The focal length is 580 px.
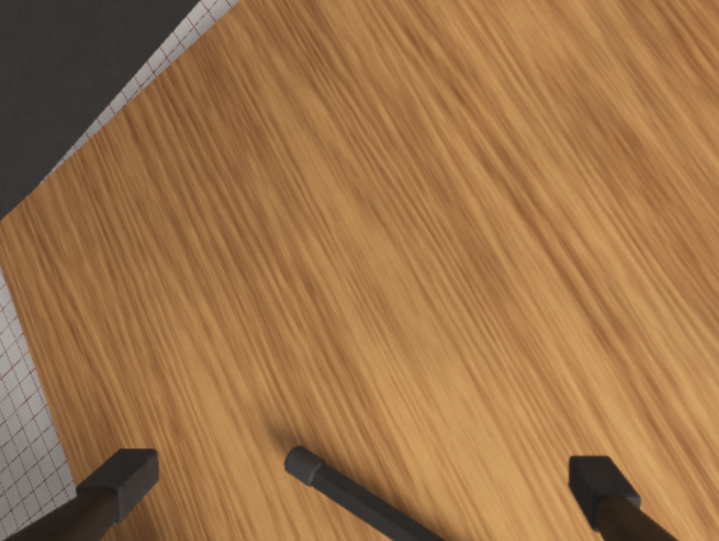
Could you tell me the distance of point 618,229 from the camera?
0.499 ft

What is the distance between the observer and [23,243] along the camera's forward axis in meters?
0.26

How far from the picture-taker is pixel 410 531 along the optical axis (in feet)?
0.55

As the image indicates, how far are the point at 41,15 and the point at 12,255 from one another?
166.9 cm

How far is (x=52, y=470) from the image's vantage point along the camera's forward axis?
250 millimetres

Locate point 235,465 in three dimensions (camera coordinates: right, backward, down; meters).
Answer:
(-0.042, -0.206, 0.067)

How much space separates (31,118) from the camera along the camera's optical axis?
5.291 ft

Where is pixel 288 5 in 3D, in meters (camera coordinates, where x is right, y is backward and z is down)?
(-0.025, -0.202, -0.092)

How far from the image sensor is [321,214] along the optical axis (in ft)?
0.63

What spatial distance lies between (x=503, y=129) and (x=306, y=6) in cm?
8.4

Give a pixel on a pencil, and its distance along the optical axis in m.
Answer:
(371, 508), 0.174 m

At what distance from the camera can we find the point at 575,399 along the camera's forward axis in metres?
0.16

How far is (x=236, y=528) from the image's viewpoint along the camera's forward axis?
0.673 ft
